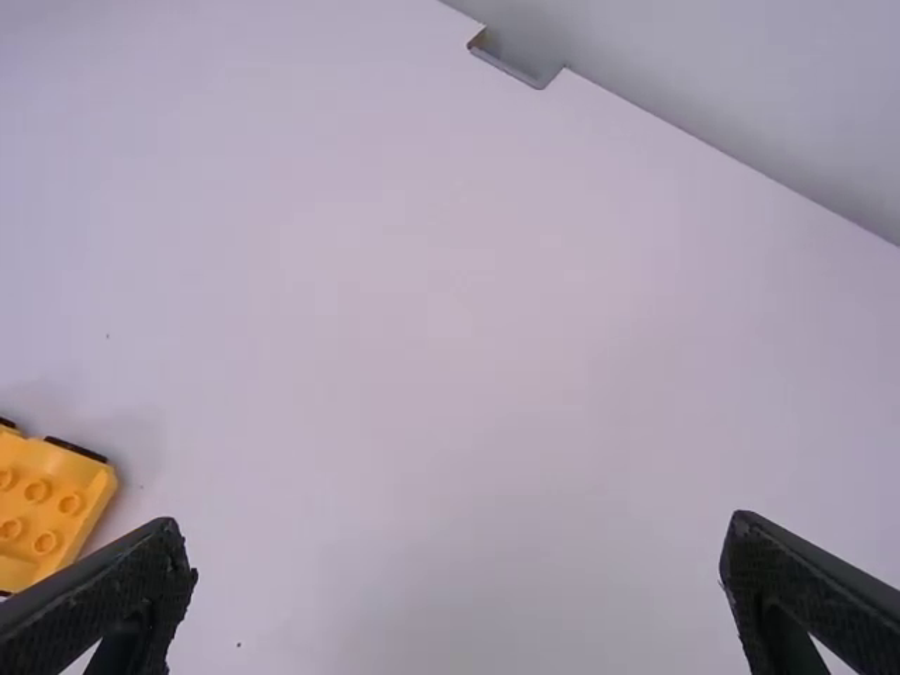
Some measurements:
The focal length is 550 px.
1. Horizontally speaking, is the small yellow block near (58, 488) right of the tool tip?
No.
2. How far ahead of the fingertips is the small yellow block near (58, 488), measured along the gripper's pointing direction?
Roughly 11.0cm.
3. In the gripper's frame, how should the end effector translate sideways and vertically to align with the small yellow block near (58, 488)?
Left: 16.7cm, down: 8.3cm.
